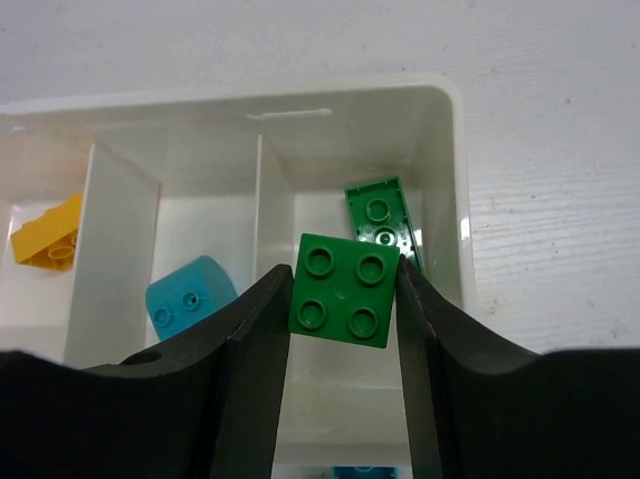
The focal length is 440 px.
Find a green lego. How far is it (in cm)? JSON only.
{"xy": [343, 288], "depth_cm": 13.4}
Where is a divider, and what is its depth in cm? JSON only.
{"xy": [115, 243], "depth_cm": 23.0}
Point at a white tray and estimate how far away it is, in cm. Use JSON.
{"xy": [221, 174], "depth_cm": 25.0}
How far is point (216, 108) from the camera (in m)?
0.189
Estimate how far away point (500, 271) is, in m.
0.245
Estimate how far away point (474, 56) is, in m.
0.278
